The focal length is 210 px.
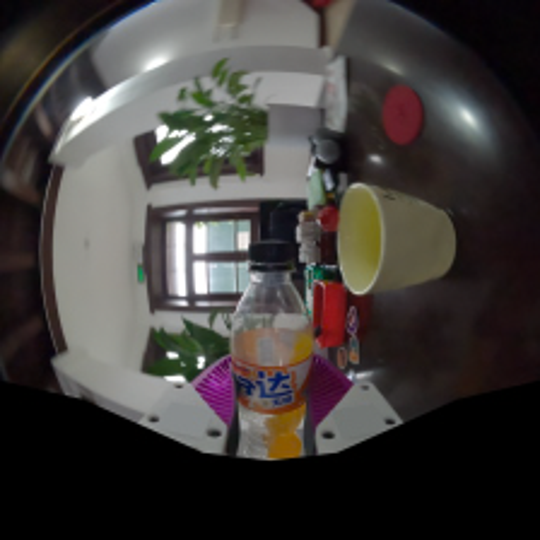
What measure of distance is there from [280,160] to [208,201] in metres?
1.398

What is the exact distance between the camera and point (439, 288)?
0.145m

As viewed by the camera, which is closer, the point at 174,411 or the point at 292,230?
the point at 174,411

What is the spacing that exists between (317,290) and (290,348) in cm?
41.5

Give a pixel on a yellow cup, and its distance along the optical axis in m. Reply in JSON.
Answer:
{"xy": [391, 239], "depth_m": 0.120}

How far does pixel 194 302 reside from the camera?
146.10 inches

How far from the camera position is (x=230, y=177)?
334.1 cm

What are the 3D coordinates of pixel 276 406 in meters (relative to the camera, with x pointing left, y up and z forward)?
(-0.003, -0.079, 0.102)

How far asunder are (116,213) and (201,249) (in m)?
1.744

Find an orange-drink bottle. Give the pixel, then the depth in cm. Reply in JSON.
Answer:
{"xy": [271, 362], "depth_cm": 9.8}

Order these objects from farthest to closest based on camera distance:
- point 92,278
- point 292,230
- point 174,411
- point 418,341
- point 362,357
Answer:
point 92,278 > point 292,230 > point 362,357 > point 418,341 > point 174,411

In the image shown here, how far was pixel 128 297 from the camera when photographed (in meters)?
3.104

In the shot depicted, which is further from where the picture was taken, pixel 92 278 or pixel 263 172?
pixel 263 172

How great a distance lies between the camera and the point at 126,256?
10.069ft

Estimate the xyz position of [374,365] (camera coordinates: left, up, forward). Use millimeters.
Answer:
(-159, -149, 271)

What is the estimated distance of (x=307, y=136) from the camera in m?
0.548

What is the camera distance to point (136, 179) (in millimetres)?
3048

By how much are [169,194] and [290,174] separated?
7.116ft

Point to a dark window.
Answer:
(213, 254)

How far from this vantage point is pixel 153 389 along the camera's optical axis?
1854 mm
